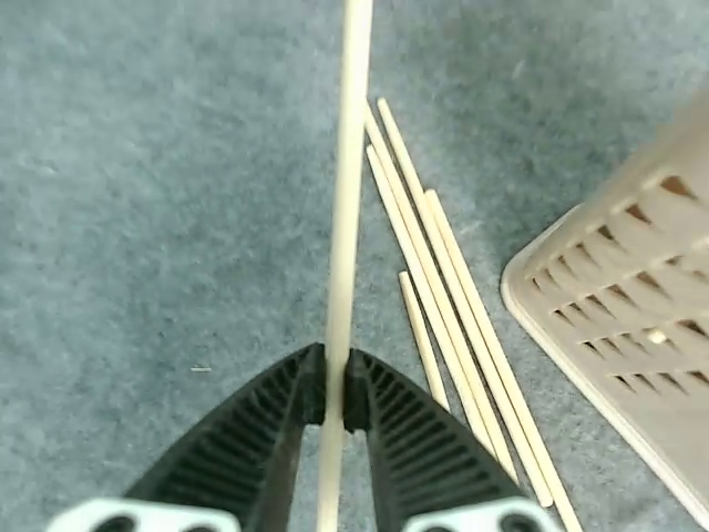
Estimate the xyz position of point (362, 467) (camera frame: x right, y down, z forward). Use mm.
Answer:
(-2, 83, 206)

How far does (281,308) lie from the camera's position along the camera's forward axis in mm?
222

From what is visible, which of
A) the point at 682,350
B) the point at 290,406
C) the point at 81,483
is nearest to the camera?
the point at 290,406

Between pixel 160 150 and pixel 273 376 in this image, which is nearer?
pixel 273 376

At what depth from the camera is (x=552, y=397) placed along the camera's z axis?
215 millimetres

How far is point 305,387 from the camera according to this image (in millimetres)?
113

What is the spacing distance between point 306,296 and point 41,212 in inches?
5.04

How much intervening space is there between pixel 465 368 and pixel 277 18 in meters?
0.20

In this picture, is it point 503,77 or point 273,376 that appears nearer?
point 273,376

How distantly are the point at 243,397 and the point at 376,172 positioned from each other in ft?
0.50

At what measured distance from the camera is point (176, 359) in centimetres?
21.5

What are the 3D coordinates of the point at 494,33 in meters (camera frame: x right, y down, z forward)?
(0.064, -0.119, 0.256)

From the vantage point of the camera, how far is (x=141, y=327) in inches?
8.60

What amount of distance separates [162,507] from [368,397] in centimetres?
4.8

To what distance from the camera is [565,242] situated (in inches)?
6.28

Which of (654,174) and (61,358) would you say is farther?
(61,358)

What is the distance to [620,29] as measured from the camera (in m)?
0.26

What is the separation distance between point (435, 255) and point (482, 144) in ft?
0.20

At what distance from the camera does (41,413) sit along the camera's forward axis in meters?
0.21

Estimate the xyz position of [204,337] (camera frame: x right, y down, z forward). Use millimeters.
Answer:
(-71, 31, 218)

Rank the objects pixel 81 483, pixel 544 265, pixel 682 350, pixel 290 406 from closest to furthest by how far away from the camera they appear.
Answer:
1. pixel 290 406
2. pixel 682 350
3. pixel 544 265
4. pixel 81 483

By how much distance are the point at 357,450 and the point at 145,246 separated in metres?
0.13

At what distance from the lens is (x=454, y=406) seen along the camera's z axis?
0.700 feet
